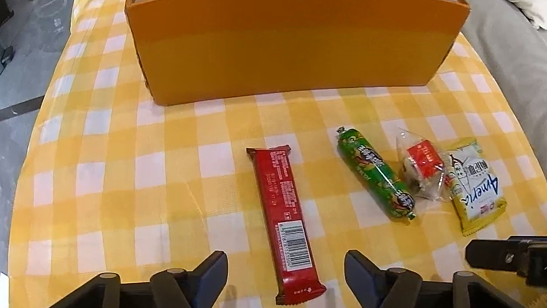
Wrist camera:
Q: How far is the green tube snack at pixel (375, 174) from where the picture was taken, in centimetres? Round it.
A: About 24 centimetres
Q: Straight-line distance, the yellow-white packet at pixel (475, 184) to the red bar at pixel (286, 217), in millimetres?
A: About 181 millimetres
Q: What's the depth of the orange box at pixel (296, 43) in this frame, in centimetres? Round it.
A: About 24 centimetres
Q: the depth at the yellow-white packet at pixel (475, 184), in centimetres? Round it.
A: About 25 centimetres
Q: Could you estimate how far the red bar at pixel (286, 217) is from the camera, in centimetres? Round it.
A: About 22 centimetres
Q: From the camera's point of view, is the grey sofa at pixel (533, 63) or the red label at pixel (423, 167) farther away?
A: The grey sofa
